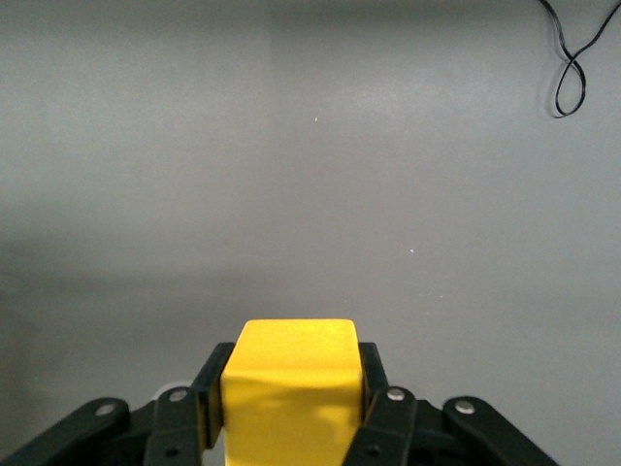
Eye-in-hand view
The spot at <275, 236> is how far from the camera? Reply in plain English. It's 556 mm away.
Give me the depth of the spot at <110, 178>. Reply in plain English. It's about 547 mm away.
What's the z-distance of the spot at <311, 239> from the camera? Reply in plain English. Looks like 556 mm.
